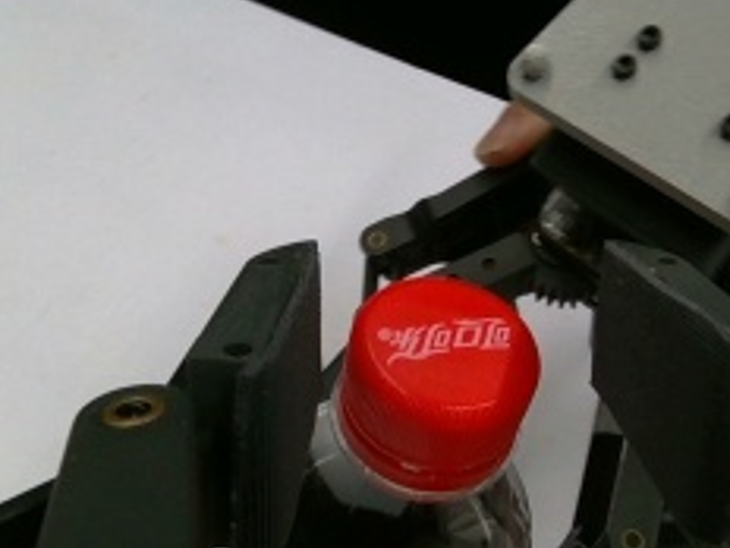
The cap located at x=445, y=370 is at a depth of 9.6 centimetres.
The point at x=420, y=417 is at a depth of 9.2 centimetres.
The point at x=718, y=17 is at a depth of 12.0 centimetres.
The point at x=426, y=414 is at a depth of 9.2 centimetres.
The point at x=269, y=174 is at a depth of 42.6 centimetres.
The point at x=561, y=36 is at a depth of 12.7 centimetres.
